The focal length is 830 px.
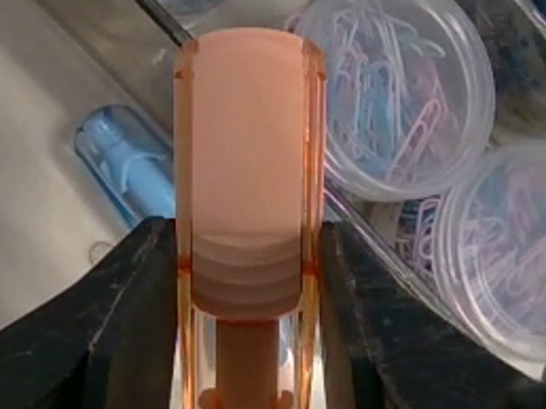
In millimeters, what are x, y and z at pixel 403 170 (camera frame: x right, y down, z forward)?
(34, -9, 214)

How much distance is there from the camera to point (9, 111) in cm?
22.3

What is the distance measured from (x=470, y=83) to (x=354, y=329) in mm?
143

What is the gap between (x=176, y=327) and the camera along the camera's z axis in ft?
0.43

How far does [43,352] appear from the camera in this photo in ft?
0.29

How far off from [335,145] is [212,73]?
0.254ft

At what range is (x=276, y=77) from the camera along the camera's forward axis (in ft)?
0.44

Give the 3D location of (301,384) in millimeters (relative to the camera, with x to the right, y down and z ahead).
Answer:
(5, 31, 145)

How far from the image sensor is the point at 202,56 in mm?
135

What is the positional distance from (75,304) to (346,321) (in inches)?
1.31

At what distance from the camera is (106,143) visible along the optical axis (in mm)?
220

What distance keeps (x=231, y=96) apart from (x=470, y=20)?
0.12 m

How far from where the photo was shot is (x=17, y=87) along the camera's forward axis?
0.22 meters

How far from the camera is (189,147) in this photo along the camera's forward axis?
0.444 ft

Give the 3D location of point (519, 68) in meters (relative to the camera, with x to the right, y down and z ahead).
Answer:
(0.072, -0.039, 0.238)

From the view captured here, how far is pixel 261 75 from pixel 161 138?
0.314 feet

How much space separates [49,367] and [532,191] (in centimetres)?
17.2

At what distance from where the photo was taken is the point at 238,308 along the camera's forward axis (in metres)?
0.14
